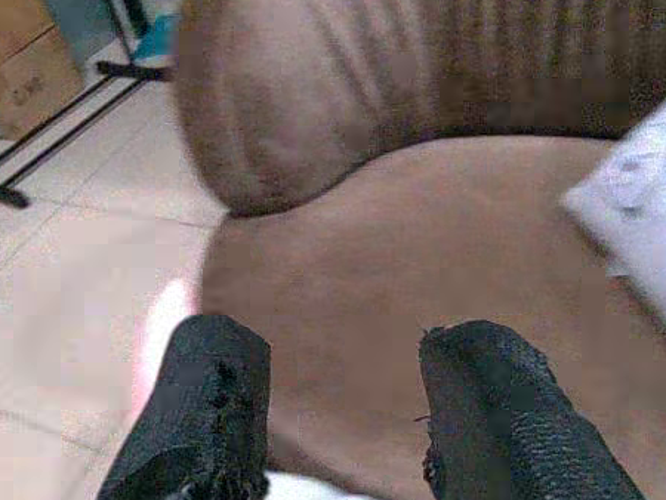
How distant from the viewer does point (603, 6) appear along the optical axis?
2.278 ft

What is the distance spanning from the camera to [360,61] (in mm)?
739

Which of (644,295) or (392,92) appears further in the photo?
(392,92)

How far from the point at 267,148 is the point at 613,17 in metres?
0.409

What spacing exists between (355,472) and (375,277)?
0.634 ft

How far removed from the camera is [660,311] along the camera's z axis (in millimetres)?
509

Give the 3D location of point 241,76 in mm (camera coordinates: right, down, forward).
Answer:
(-100, -189, 660)

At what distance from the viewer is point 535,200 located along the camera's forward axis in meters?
0.676

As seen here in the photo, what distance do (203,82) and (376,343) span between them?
342 mm

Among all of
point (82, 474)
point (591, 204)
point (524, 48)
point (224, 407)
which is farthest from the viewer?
point (82, 474)

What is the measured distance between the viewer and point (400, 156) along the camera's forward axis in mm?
809

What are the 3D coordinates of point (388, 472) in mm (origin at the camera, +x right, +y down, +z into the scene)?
(47, 190, 505)

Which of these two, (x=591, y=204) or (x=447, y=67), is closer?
(x=591, y=204)

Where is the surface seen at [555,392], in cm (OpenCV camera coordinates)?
(2.7, 1.8, 7.5)

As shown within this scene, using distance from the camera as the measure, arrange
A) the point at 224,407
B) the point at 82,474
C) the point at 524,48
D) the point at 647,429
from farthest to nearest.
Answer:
the point at 82,474 → the point at 524,48 → the point at 647,429 → the point at 224,407

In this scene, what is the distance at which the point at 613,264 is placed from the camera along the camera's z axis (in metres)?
0.578

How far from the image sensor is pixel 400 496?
49.8 cm

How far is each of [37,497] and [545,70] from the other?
3.170ft

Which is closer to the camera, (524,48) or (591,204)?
(591,204)

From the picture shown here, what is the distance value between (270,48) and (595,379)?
0.468m

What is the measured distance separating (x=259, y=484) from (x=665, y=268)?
501mm

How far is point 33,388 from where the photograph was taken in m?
1.078

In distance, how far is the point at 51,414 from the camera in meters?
1.027
